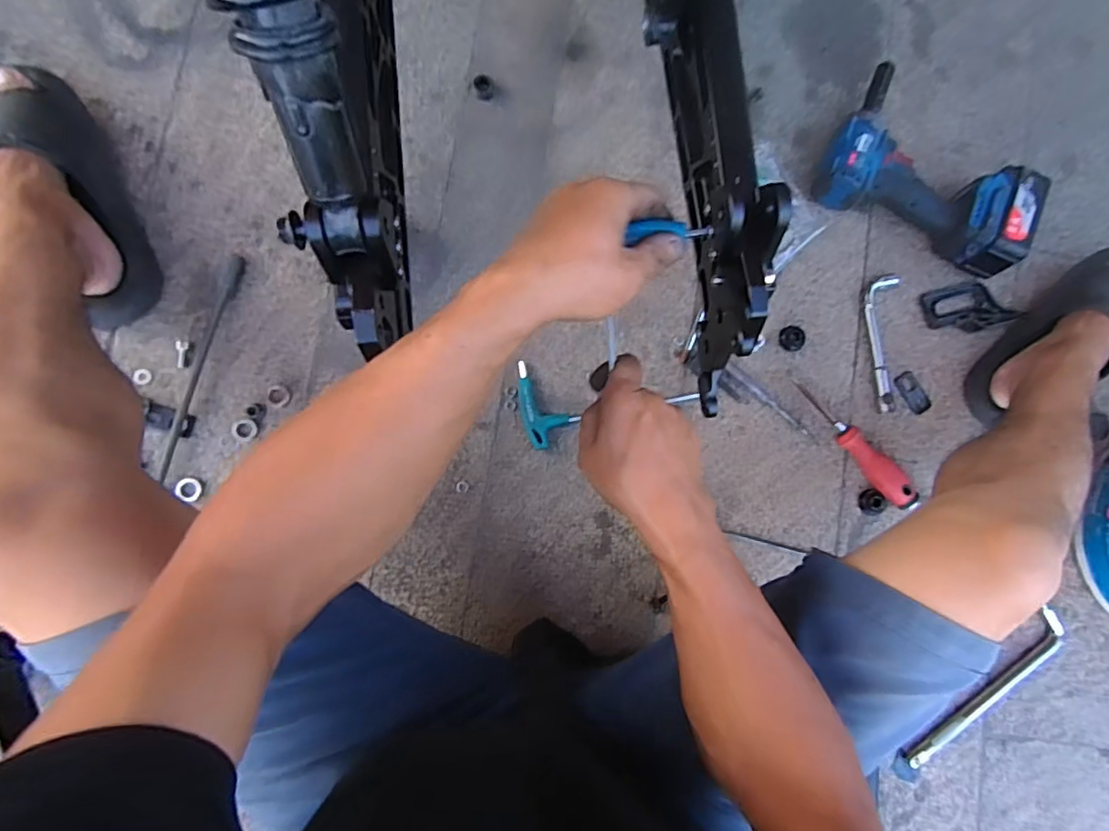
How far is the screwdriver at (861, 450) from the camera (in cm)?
66.9
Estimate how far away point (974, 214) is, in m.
0.646
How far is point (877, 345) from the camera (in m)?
0.673
